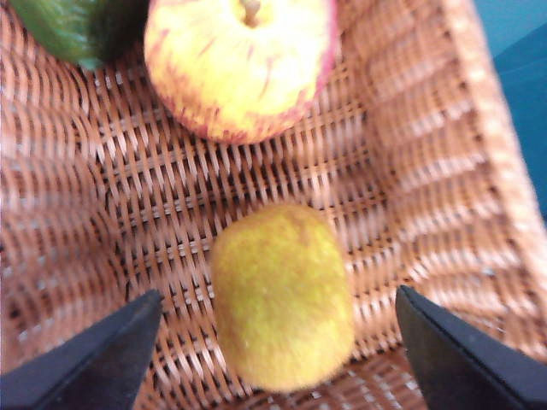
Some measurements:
Exceeds 2.3 centimetres in width: the golden oval fruit?
=> Yes
Not the pixel distance, the real one: how far is the brown wicker basket located at (428,171) from the green fruit located at (76,31)?
=> 15.3 centimetres
